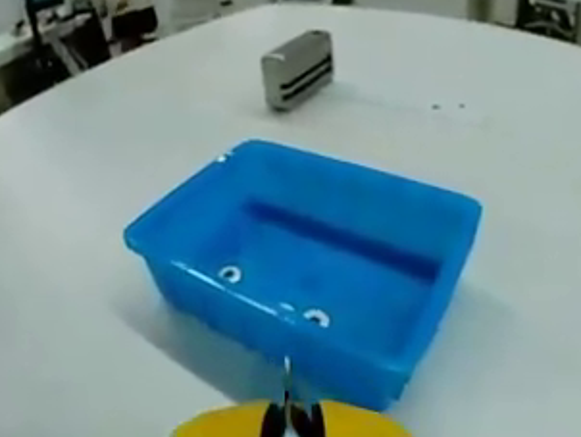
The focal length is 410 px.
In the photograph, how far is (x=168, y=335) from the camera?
222 mm

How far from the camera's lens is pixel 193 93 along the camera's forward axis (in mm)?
520

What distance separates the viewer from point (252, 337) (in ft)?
0.652

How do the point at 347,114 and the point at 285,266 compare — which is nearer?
the point at 285,266

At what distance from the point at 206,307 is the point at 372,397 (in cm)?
9.7

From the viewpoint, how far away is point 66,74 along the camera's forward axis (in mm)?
1984

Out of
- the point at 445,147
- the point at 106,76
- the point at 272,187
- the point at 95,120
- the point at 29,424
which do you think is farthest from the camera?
the point at 106,76

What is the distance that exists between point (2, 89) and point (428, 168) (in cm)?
285.8

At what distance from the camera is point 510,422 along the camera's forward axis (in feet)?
0.525

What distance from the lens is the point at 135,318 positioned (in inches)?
9.16

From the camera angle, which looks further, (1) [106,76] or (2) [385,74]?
(1) [106,76]

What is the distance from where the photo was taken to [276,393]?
0.190 meters

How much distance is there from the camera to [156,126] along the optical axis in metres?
0.450

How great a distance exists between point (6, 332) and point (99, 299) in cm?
7.6

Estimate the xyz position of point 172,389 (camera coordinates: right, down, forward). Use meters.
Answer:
(-0.062, 0.090, 0.194)

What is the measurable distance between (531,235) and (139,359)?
10.71 inches

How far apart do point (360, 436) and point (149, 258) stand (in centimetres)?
15.5

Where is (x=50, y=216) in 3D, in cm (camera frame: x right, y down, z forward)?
(-21.8, 0.0, 32.7)

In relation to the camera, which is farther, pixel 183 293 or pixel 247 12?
pixel 247 12

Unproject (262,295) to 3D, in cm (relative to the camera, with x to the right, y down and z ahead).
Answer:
(-1.7, 4.6, 23.9)

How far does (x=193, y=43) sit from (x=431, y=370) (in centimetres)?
77.2

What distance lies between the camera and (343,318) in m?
0.222

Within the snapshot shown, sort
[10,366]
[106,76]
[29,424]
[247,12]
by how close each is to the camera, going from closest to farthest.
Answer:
[29,424] < [10,366] < [106,76] < [247,12]
